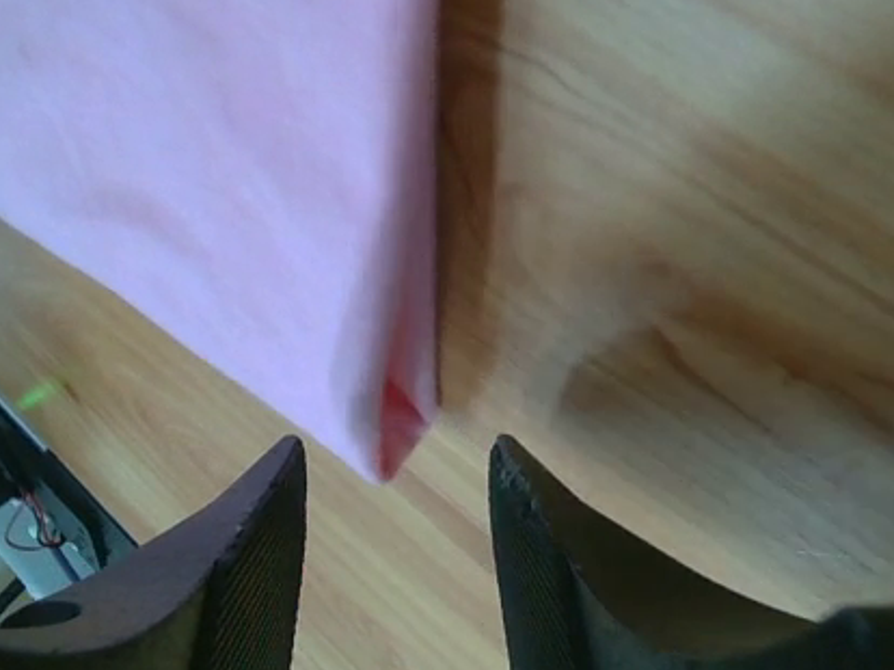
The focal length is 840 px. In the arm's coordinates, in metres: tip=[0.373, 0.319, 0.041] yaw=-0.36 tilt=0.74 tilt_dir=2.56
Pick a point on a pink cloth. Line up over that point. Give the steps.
Pink cloth: at (152, 33)
Where the gripper would land: (476, 386)
Offset right in the picture: about -0.061 m
Offset up in the picture: about 0.058 m
Picture right, in the arm's axes = (cos(yaw), sin(yaw)) = (cos(-0.36), sin(-0.36)) = (0.936, -0.352)
Picture up, in the arm's axes = (-sin(yaw), cos(yaw)) = (0.352, 0.936)
Move = offset right * picture right + offset up * picture up = -0.061 * (0.936, -0.352) + 0.058 * (0.352, 0.936) = (-0.037, 0.076) m
New position = tip + move = (0.373, 0.319) + (-0.037, 0.076) = (0.336, 0.395) m
Distance to move = sqrt((-0.037)^2 + 0.076^2) = 0.085 m
Lined up before moving (within 0.02 m)? 0.085 >= 0.02, so no
